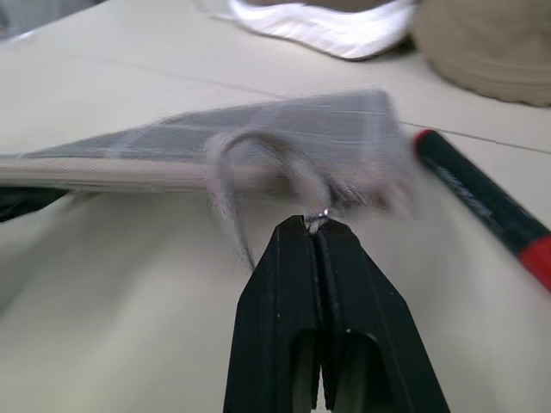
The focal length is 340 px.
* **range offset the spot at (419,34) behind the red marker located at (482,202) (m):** 0.11
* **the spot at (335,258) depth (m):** 0.07
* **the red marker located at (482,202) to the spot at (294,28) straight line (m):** 0.27
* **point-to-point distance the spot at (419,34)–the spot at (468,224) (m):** 0.19
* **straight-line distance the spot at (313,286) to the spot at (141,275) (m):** 0.12
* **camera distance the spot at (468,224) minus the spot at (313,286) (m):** 0.11
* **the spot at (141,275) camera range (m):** 0.17
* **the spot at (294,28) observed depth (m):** 0.36
